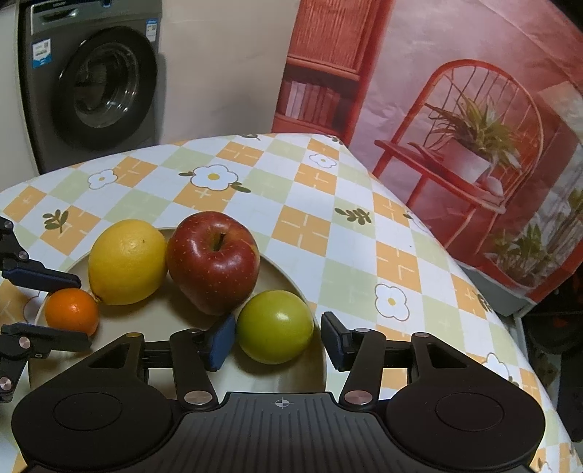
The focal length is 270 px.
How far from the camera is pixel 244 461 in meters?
0.04

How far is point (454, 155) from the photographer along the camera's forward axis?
22.60 inches

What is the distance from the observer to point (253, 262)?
16.6cm

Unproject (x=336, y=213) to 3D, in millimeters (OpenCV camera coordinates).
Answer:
(67, -47, 311)

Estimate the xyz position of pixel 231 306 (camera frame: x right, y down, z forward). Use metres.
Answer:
(-0.029, 0.032, 0.164)

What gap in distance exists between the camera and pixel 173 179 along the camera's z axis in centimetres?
29.2

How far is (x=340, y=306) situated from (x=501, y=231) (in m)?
0.80

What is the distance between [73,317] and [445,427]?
18.6 cm

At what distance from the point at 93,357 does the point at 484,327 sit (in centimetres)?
35.0

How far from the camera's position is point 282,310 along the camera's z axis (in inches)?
5.50

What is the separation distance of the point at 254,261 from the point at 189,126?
3.798 ft

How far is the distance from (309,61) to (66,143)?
797 millimetres

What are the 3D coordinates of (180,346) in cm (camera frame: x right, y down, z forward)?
(-3.4, 3.2, 8.7)

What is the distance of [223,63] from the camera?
849mm

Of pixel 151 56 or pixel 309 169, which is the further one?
pixel 151 56

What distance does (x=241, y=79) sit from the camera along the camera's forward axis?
2.896 ft

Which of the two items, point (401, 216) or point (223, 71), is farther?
point (223, 71)

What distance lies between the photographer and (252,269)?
16.5 cm

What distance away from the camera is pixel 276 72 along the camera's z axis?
2.724 feet

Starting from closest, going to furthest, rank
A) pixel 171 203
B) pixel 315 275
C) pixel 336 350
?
pixel 336 350 < pixel 315 275 < pixel 171 203

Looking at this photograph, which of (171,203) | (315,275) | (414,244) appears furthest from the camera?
(414,244)

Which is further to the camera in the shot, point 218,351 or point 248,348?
point 248,348

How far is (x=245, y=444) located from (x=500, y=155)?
82.1 cm
